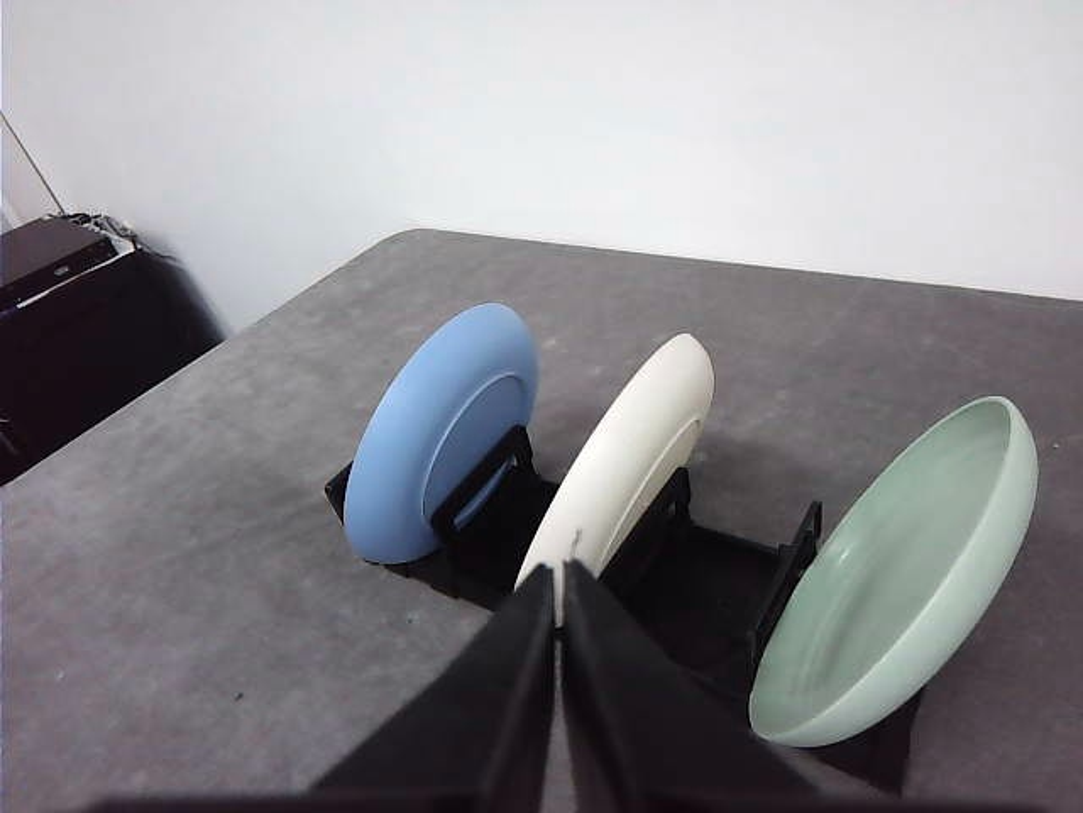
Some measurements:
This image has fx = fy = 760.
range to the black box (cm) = 159
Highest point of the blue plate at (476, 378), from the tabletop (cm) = 18
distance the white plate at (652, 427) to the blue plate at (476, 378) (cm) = 15
